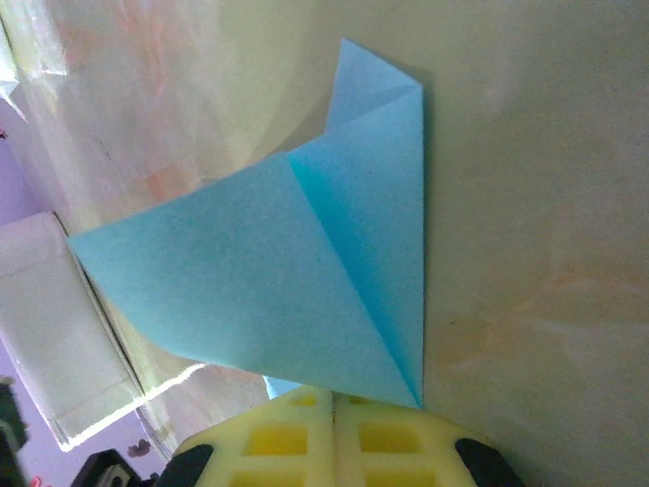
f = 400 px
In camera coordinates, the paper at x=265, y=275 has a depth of 7 centimetres.
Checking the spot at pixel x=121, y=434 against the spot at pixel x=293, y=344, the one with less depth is the spot at pixel x=293, y=344.
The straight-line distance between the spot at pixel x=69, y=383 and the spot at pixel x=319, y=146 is 48 centimetres.
